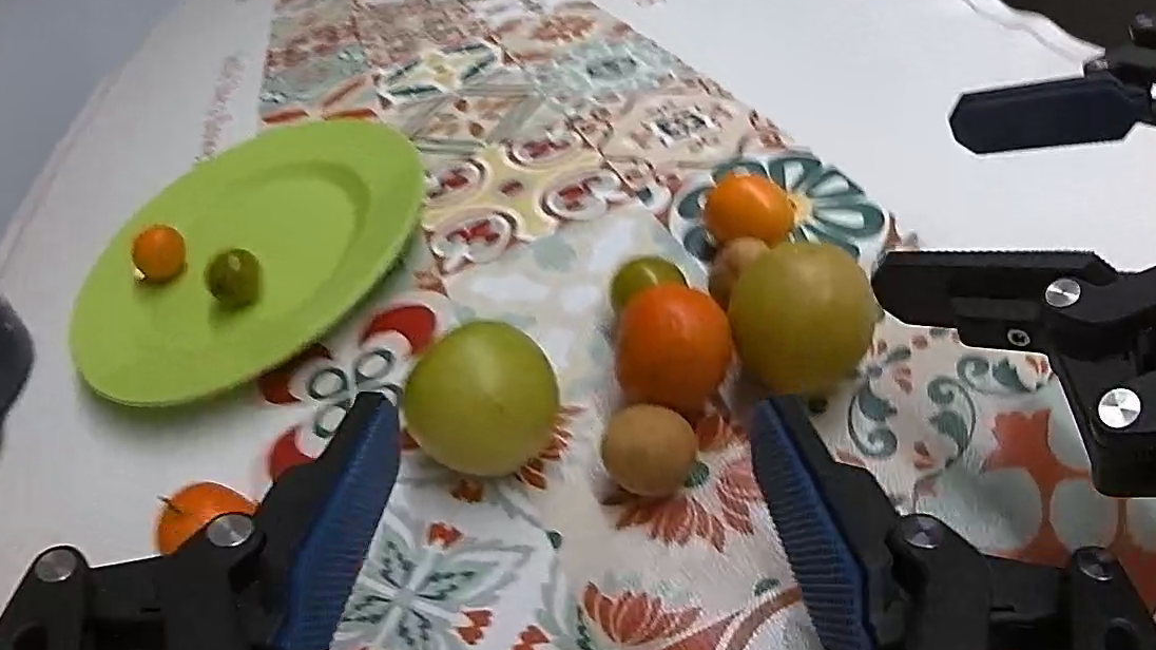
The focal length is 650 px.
the large green fruit seen at x=480, y=399 distance from viewpoint = 18.1 cm
breadth of the large green fruit seen at x=480, y=399 = 4.7 cm
the small brown fruit seen at x=649, y=450 to the large green fruit seen at x=480, y=399 straight line = 5.1 cm
